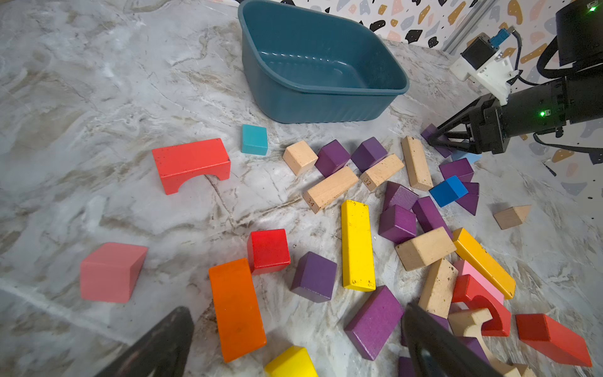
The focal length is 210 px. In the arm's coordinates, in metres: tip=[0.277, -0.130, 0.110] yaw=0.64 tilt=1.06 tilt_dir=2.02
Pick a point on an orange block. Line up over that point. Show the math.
Orange block: at (236, 310)
Spot straight below the gripper: (260, 322)
Error right in the picture ≈ -0.022 m
Error up in the picture ≈ 0.005 m
Picture right, in the arm's axes = (cos(yaw), sin(yaw)) = (cos(0.64), sin(0.64)) = (0.802, 0.597)
Picture up, in the arm's axes = (-sin(yaw), cos(yaw)) = (-0.597, 0.802)
Move = error right × picture right + error up × picture up = -0.022 × (0.802, 0.597) + 0.005 × (-0.597, 0.802) = (-0.021, -0.009) m
New position = tip + move = (0.277, -0.130) + (-0.021, -0.009) = (0.256, -0.139) m
Length of the move = √((-0.021)² + (-0.009)²) = 0.023 m
Lined up before the move (within 0.02 m)? 0.023 ≥ 0.02, so no
